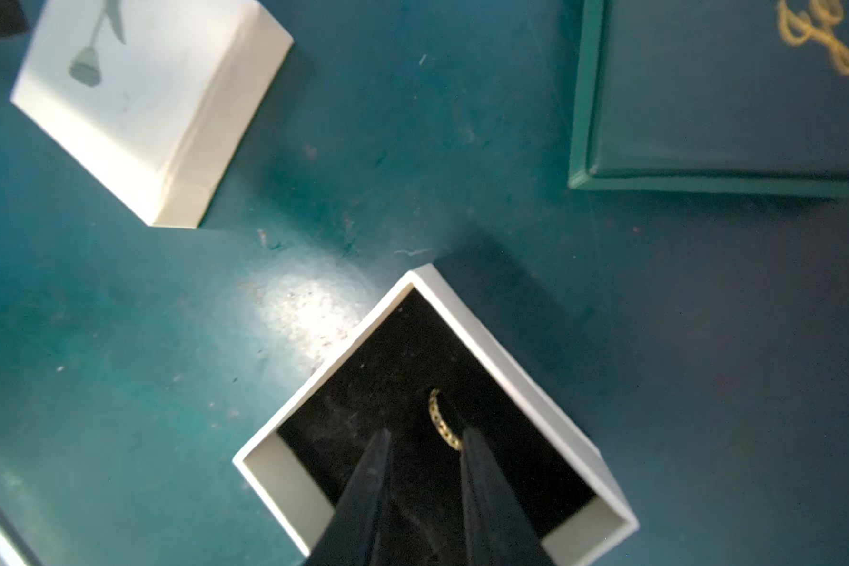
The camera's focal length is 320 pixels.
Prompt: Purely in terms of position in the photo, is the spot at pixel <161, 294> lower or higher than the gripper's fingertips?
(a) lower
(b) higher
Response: (b)

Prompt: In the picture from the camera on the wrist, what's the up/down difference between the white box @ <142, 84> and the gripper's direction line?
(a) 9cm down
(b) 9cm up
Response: (b)

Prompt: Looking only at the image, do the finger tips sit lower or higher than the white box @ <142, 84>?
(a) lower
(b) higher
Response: (a)

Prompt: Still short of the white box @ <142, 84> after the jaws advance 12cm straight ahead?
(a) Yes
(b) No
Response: (b)

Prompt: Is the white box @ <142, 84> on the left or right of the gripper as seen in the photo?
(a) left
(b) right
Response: (a)

